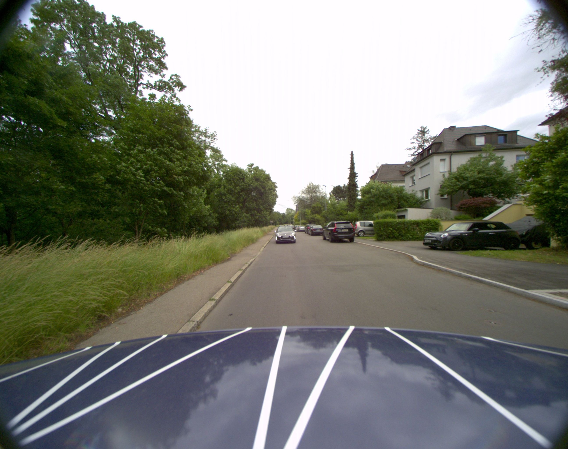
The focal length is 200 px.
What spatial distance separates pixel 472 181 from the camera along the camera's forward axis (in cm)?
1784

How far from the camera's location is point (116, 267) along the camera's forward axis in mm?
4434

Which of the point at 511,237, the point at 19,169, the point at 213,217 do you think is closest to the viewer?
the point at 19,169

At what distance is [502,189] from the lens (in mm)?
18063

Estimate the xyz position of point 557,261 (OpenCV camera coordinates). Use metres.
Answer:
(8.98, 1.14, 6.57)

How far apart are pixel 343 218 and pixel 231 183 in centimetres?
1896

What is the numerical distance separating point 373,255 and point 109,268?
1008 cm

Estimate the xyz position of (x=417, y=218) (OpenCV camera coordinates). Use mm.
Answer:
(12775, -842, 19295)

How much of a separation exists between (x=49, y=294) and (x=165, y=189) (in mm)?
10607

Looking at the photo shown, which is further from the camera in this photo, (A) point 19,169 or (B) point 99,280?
(A) point 19,169

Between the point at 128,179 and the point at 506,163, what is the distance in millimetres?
33043

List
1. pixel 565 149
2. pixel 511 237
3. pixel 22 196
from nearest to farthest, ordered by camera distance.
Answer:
1. pixel 565 149
2. pixel 22 196
3. pixel 511 237

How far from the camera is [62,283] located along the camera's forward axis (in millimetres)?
2916

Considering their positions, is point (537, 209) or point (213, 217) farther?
point (213, 217)

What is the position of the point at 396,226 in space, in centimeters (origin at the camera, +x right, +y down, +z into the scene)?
(850, -5, 1518)

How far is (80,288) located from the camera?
9.82ft

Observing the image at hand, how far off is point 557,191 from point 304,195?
48.3 m

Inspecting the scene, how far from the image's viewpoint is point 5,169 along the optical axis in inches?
266

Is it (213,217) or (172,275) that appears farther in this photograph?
(213,217)

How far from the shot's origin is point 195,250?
24.3 ft

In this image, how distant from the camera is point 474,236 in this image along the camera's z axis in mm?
9408

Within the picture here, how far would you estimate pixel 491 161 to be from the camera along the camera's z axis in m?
18.4

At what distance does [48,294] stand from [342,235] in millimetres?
14926
